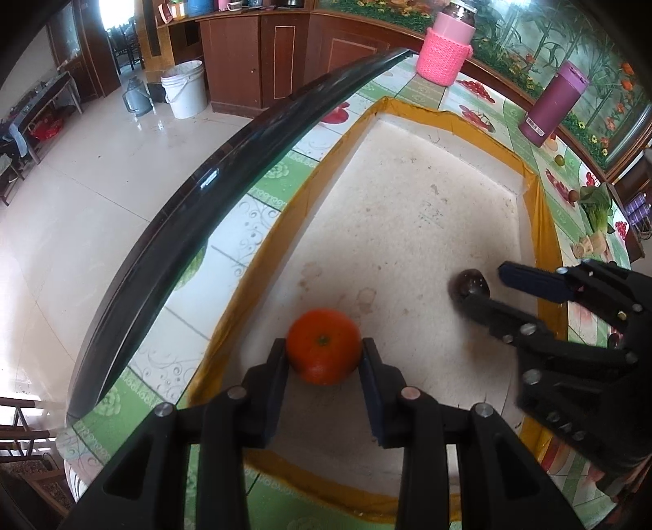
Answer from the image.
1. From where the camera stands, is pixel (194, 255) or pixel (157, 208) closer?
Pixel (194, 255), by the look of it.
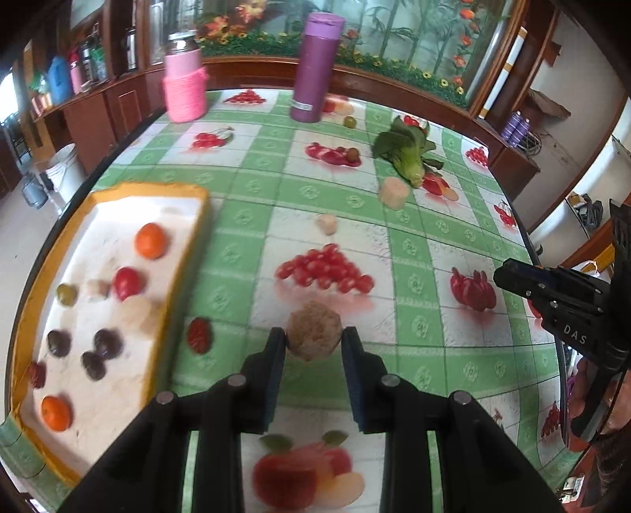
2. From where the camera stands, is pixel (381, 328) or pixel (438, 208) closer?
Pixel (381, 328), by the look of it.
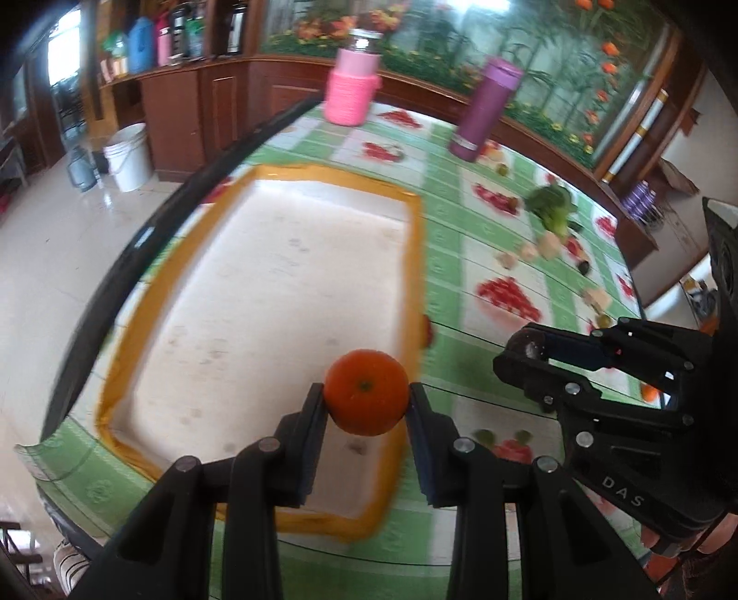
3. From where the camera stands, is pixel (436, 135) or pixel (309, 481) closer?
Pixel (309, 481), by the look of it.
